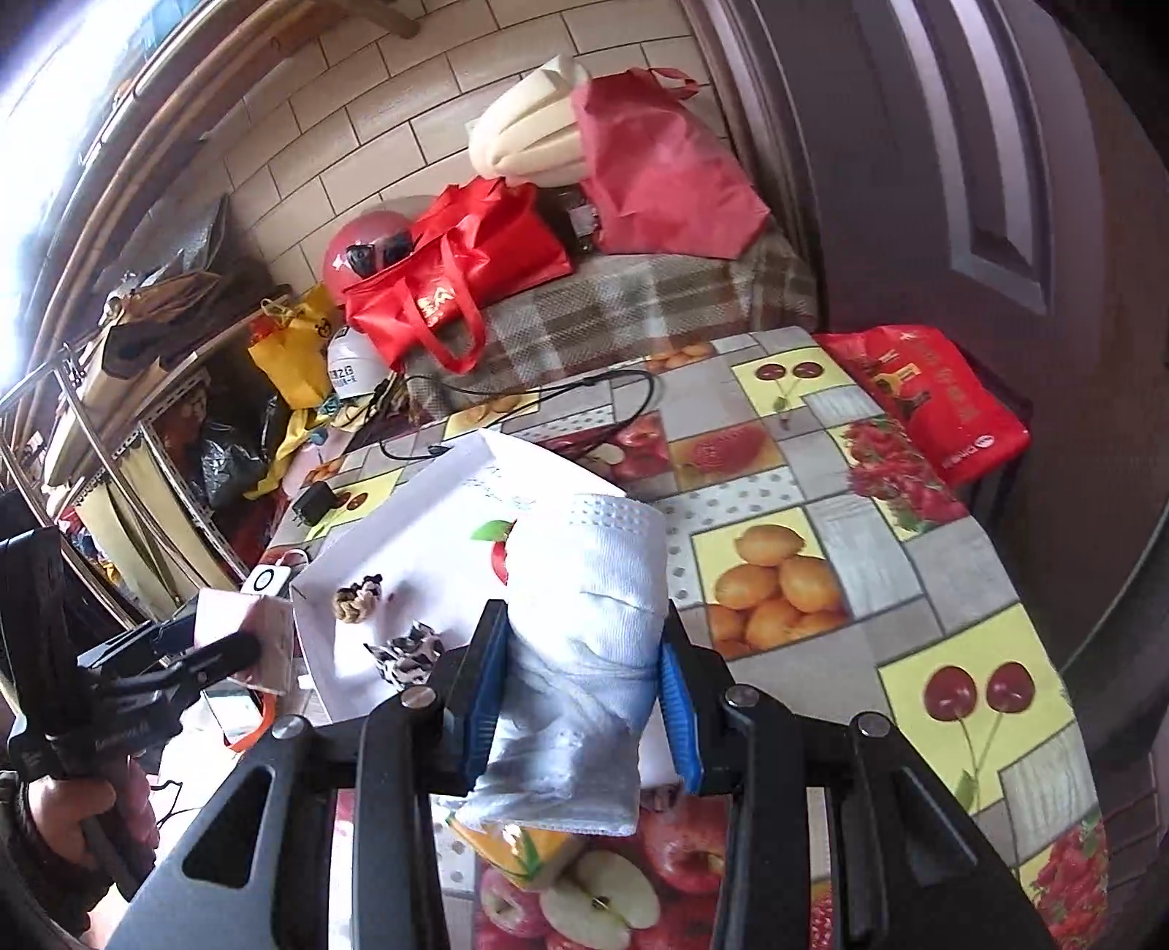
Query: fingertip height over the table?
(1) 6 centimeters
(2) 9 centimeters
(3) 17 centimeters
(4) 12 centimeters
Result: (3) 17 centimeters
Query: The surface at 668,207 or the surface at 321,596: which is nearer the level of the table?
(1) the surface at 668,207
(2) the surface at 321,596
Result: (2) the surface at 321,596
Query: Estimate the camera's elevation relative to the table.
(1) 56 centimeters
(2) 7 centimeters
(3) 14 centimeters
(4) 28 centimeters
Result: (4) 28 centimeters
